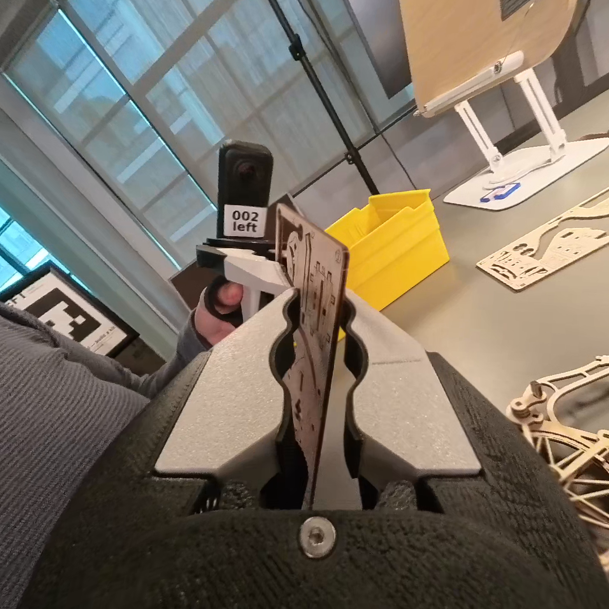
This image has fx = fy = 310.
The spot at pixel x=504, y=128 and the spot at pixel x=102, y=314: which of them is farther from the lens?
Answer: spot at pixel x=504, y=128
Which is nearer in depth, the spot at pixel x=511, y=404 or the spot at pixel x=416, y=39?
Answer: spot at pixel x=511, y=404
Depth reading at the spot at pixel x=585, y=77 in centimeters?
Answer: 198.1
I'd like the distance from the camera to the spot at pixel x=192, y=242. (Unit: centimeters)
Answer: 320.9
